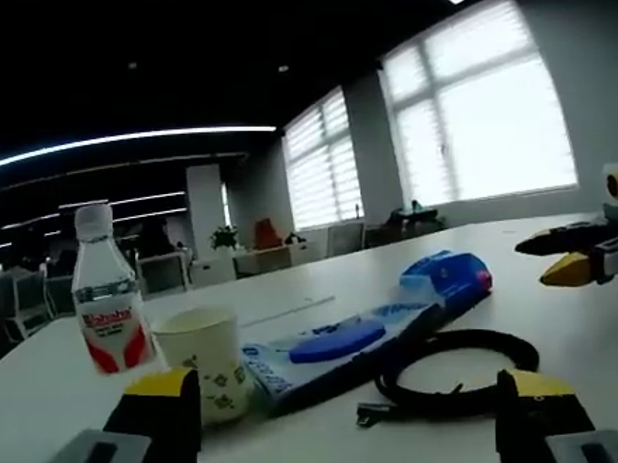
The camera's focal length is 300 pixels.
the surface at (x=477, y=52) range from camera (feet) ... 6
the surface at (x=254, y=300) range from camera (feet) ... 2
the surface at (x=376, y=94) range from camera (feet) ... 10
